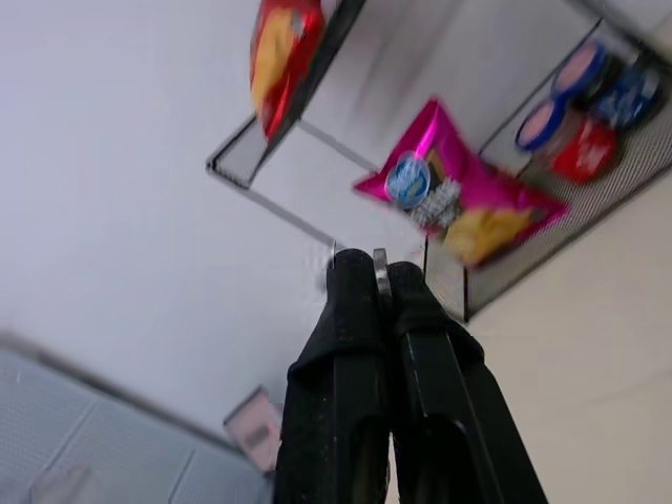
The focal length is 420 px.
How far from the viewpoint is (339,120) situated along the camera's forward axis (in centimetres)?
63.5

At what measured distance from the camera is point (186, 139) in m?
0.680

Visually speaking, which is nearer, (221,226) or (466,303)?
(466,303)

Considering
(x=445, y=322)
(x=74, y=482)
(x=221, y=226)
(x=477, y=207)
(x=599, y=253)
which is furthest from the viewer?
(x=74, y=482)

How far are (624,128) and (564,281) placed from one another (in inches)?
6.46

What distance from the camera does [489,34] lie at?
0.516 m

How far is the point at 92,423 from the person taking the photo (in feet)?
4.299

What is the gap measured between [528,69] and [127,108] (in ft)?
1.977

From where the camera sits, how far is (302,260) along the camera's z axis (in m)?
0.830

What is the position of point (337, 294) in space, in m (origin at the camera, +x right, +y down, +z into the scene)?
(0.001, 0.008, 0.081)

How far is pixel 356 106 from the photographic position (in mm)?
616

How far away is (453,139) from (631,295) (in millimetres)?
210

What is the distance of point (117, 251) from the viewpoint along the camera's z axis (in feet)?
2.934

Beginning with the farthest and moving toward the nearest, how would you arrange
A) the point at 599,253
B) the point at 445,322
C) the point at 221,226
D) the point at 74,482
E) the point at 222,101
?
the point at 74,482
the point at 221,226
the point at 222,101
the point at 599,253
the point at 445,322

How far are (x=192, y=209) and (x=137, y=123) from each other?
0.576ft

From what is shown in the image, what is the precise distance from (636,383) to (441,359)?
0.941ft

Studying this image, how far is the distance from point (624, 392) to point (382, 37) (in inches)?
19.04

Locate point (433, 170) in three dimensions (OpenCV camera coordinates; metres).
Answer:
(0.103, -0.083, 0.427)

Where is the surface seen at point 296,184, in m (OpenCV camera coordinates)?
(-0.062, -0.116, 0.716)

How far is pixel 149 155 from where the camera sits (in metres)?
0.721

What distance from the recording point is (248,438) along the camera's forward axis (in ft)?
4.014

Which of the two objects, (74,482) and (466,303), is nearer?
(466,303)

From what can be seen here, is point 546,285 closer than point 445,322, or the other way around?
point 445,322
